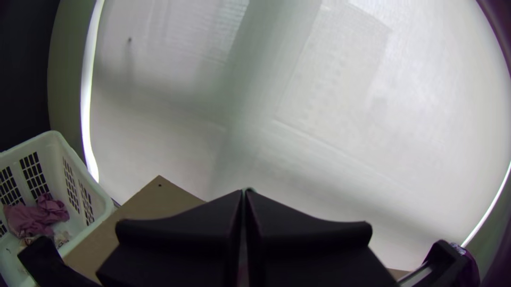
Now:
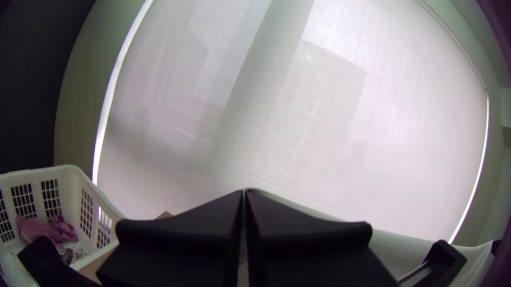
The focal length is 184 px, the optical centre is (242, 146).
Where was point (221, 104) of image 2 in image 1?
[232, 14]
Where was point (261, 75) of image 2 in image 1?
out of view
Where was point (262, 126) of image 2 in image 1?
[298, 44]
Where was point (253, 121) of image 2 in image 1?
[284, 36]
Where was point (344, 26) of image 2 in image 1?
out of view
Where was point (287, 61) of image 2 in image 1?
out of view
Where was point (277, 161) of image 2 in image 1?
[322, 100]
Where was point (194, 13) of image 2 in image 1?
out of view
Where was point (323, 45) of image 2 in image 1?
out of view
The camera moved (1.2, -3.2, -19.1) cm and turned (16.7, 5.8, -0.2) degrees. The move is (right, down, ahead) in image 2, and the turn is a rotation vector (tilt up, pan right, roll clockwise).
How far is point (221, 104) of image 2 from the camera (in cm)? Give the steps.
In image 1: (232, 14)
Lens distortion: too large to triangulate
Estimated depth ≈ 51.2 cm
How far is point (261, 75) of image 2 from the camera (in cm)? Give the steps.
In image 1: out of view, so can't triangulate
Estimated depth ≈ 48.4 cm
